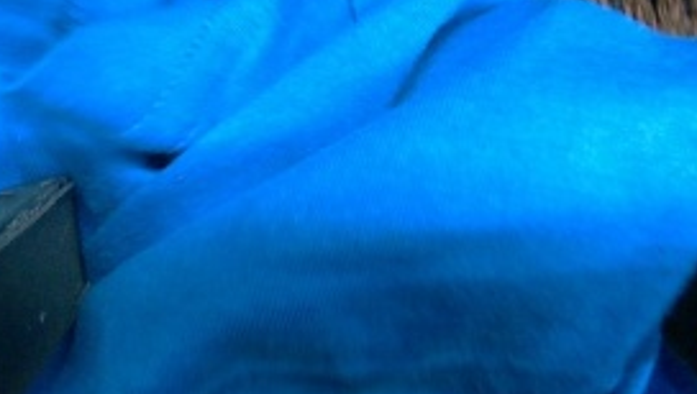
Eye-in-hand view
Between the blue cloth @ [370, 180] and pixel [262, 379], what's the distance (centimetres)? 3.3
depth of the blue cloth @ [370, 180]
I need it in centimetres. 7.1
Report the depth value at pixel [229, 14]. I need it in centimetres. 8.2
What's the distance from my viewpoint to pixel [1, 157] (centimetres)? 8.8
